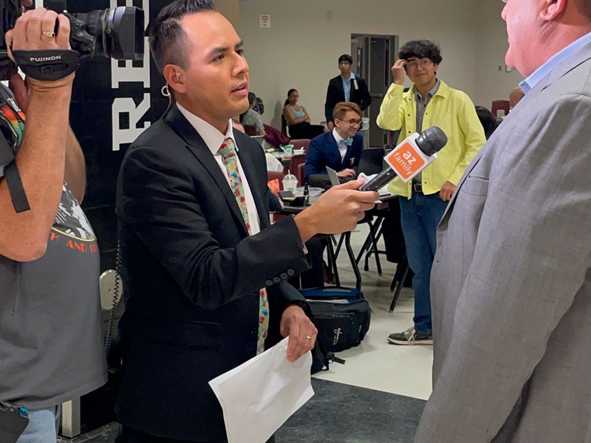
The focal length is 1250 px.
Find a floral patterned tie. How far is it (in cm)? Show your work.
Position in the image: (244, 209)
Edge pixels: (227, 137), (262, 350)
Apparent span = sqrt((262 - 227)^2 + (350 - 137)^2) = 216 px
Real span: about 45.2 cm
Distance = focal length * real span / apparent span = 1250 * 45.2 / 216 = 261.6 cm
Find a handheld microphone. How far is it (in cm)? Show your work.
Position in the image: (410, 158)
Edge pixels: (364, 190), (443, 131)
Apparent span = sqrt((443 - 364)^2 + (190 - 131)^2) = 99 px
Real span: about 19.5 cm
Distance = focal length * real span / apparent span = 1250 * 19.5 / 99 = 246.2 cm
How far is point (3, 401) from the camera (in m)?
2.187
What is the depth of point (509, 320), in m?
1.970
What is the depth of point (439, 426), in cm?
204.2
